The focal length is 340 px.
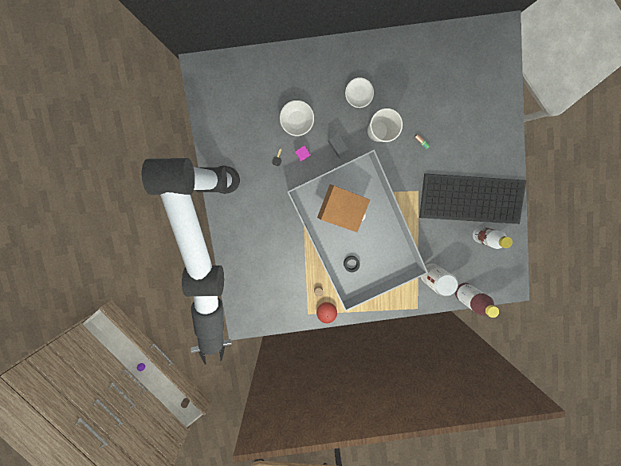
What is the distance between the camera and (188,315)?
190.6cm

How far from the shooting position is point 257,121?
976 mm

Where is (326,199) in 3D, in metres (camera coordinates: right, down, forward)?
(0.043, -0.088, 0.919)

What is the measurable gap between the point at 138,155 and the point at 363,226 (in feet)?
4.372

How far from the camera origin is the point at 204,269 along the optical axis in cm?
63.3

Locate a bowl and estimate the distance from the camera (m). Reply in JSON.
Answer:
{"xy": [359, 92], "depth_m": 0.968}

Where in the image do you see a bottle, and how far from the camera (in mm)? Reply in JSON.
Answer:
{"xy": [492, 238], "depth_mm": 942}

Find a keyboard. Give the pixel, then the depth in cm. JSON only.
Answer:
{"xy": [472, 199], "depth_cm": 101.2}

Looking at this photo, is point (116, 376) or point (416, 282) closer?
point (416, 282)

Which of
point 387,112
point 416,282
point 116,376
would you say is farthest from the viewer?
point 116,376

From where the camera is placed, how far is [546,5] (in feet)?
4.192

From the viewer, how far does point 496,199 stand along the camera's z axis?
1014 millimetres

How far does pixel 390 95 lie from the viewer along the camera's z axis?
97.4 centimetres

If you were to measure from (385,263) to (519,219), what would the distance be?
0.417 metres

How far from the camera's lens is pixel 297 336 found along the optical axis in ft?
5.596

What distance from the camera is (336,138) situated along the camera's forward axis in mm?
947

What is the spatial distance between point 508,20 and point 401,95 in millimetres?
354

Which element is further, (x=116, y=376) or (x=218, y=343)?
(x=116, y=376)

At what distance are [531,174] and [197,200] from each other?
1.779 metres

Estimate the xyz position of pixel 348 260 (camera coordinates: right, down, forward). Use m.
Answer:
(0.114, 0.082, 1.022)
